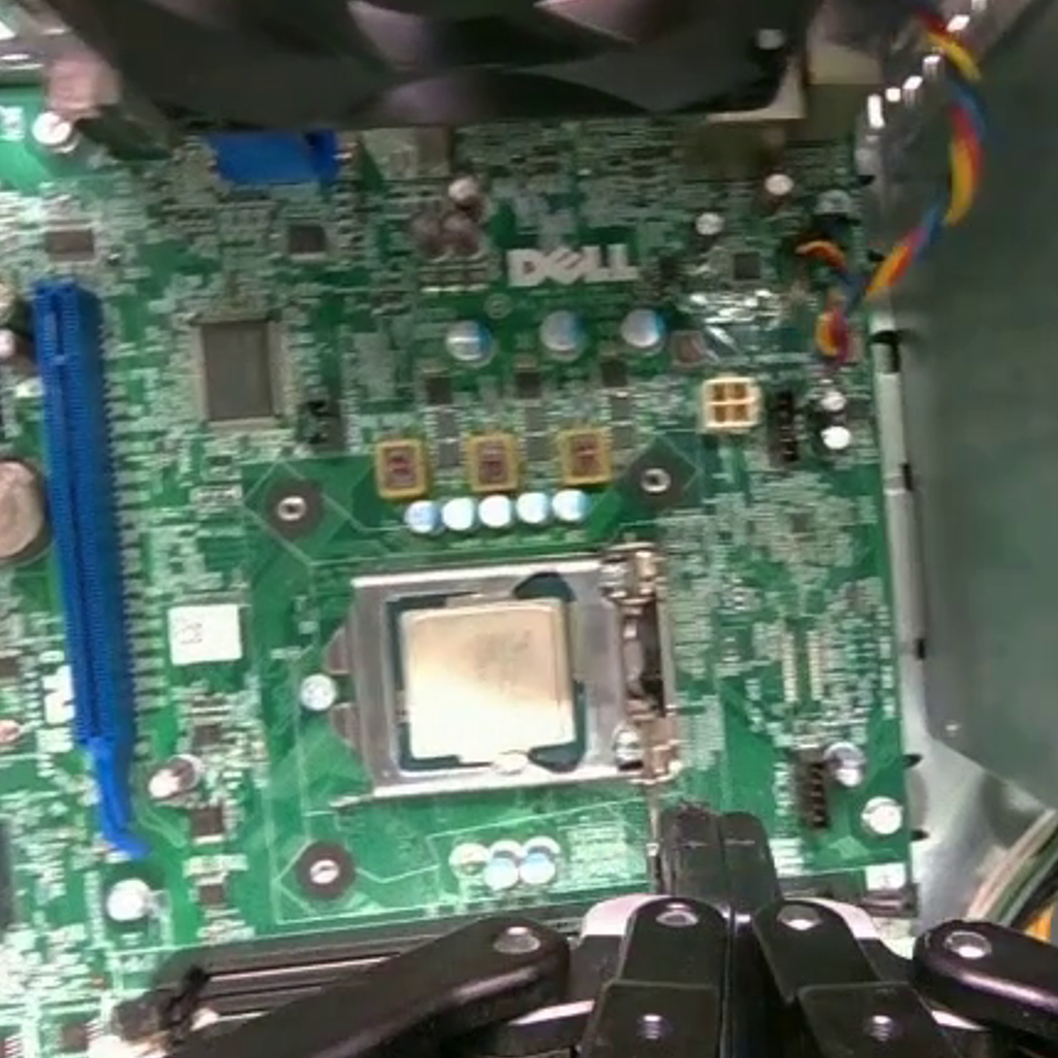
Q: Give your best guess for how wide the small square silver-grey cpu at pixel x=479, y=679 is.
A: 3.4 cm
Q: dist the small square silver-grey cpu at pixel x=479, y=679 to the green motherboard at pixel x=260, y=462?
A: 6.3 cm
